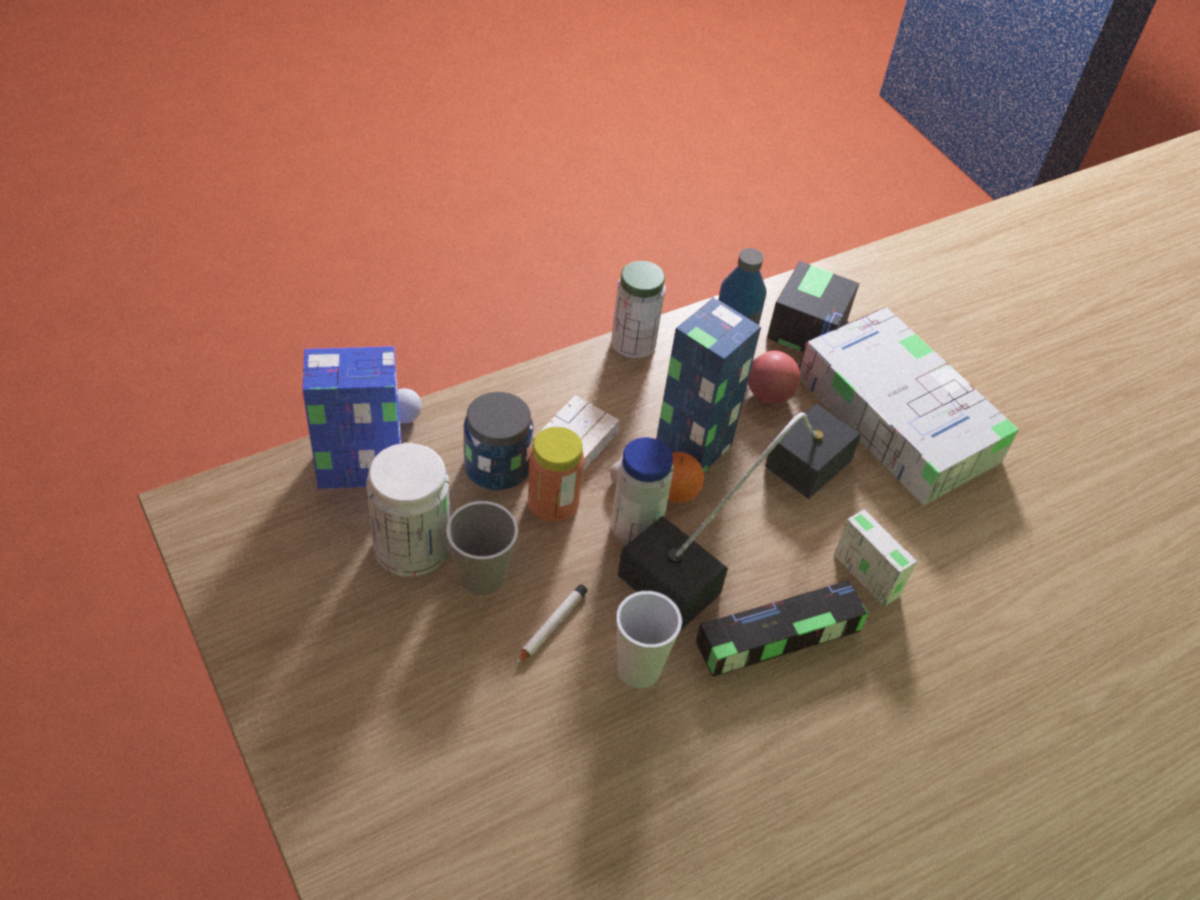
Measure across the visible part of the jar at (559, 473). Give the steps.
Real span ≈ 5.9 cm
Edges: (529, 472), (581, 475)
Span in pixels = sqrt((581 - 529)^2 + (475 - 472)^2) = 52 px
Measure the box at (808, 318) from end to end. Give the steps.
Real span ≈ 11.2 cm
Edges: (797, 349), (826, 271)
Span in pixels = sqrt((826 - 797)^2 + (349 - 271)^2) = 83 px
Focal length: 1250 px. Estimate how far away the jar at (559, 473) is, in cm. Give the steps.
Depth = focal length * real span / span in pixels = 1250 * 5.9 / 52 = 141.8 cm
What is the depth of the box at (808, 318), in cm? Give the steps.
Depth = focal length * real span / span in pixels = 1250 * 11.2 / 83 = 168.7 cm
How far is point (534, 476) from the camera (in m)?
1.407
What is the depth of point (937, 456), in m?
1.487
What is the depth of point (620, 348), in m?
1.627
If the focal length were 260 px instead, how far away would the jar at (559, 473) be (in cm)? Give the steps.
Depth = focal length * real span / span in pixels = 260 * 5.9 / 52 = 29.5 cm
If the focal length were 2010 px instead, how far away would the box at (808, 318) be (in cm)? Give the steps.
Depth = focal length * real span / span in pixels = 2010 * 11.2 / 83 = 271.2 cm
